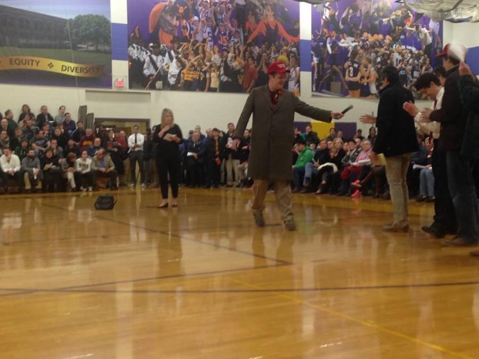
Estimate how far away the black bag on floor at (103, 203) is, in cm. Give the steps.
Edges: (94, 202), (116, 202)
Real size ≈ 32.0 cm
Apparent size = 116 - 94 = 22 px
Focal length ≈ 640 px
Depth = focal length * real size / apparent size = 640 * 32.0 / 22 = 930.9 cm
